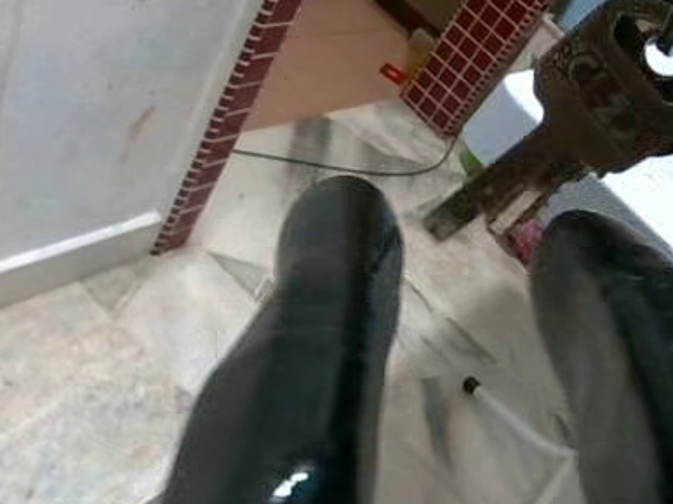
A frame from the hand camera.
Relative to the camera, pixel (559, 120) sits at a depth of 115 millimetres.
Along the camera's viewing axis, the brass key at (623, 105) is 108 millimetres out.
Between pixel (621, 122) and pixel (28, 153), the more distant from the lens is pixel (28, 153).
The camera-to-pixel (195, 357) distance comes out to 1076 millimetres.
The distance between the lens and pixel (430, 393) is 1271 millimetres.
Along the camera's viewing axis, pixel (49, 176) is 877 millimetres out.
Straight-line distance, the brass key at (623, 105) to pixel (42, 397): 958 millimetres.
